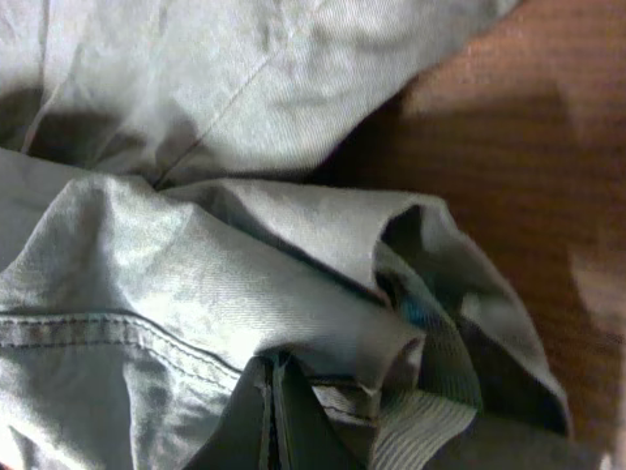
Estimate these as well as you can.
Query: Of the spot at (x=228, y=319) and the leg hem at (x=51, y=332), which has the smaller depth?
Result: I'd say the spot at (x=228, y=319).
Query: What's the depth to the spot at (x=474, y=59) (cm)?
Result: Its depth is about 10.7 centimetres.
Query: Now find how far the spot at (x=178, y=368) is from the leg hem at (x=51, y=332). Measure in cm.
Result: 4.9 centimetres or so.
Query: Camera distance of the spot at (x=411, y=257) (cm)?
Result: Depth: 10.8 centimetres.
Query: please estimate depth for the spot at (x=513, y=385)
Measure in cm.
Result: Looks like 10.9 centimetres.
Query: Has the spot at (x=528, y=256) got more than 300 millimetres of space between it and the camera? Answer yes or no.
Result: No
